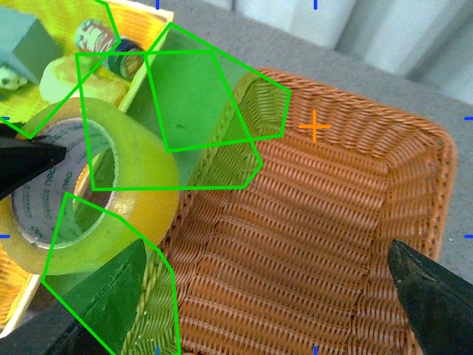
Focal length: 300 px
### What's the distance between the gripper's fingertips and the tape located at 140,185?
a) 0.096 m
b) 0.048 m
a) 0.096 m

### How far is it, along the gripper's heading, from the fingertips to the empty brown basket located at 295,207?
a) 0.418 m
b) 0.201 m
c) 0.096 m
b) 0.201 m

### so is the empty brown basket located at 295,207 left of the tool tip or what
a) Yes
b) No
b) No

